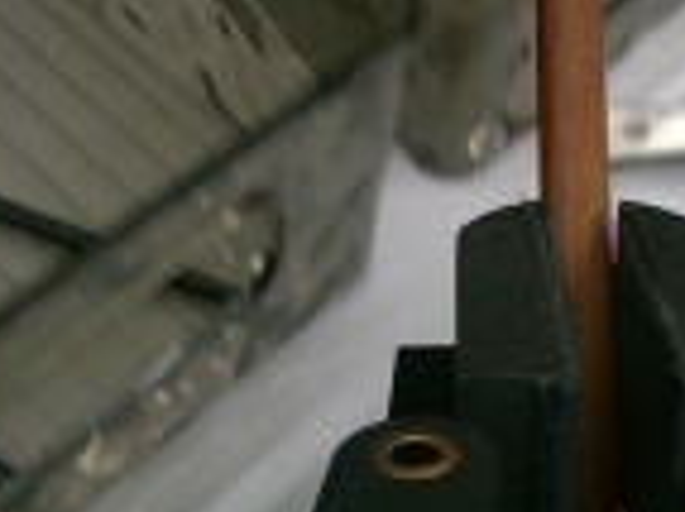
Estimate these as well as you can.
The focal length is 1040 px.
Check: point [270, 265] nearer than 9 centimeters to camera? Nope.
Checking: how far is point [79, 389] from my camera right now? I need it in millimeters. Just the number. 211
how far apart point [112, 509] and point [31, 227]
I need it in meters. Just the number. 0.062
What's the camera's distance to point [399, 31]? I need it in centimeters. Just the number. 16.4
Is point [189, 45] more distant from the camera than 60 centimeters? Nope.
